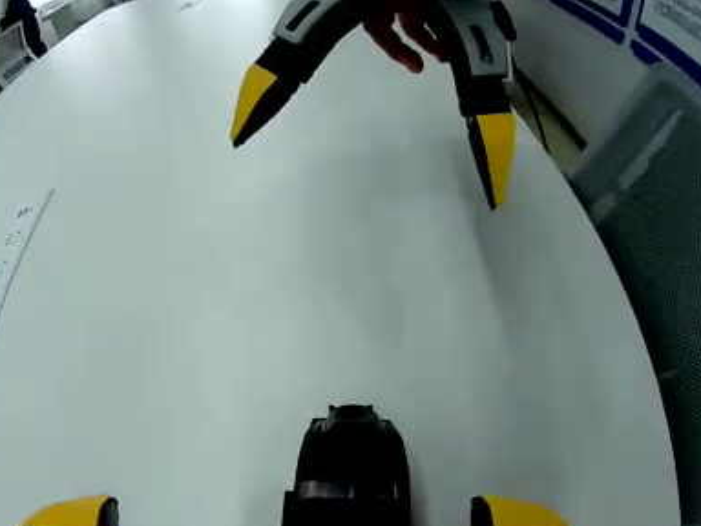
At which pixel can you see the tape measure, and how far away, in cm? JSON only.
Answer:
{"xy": [347, 503], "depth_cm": 11.0}

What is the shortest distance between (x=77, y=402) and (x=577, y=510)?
0.338m

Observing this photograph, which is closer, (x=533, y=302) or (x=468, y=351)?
(x=468, y=351)

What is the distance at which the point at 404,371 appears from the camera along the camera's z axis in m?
0.227

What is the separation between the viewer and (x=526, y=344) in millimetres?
241

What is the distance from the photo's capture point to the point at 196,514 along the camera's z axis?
6.55 inches

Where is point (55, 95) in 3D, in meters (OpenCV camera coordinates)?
(-0.584, -0.385, 0.572)

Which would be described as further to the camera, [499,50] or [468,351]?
[468,351]

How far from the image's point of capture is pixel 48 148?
423 millimetres

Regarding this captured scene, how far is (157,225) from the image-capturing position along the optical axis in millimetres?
304

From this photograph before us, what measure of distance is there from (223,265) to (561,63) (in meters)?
2.337

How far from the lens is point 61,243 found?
296 mm

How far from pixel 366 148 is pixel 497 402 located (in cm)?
26.1

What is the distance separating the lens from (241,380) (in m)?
0.219

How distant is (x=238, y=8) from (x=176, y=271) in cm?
89.5

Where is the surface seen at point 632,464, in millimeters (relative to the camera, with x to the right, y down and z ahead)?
(200, 123, 184)

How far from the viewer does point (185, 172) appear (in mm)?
350
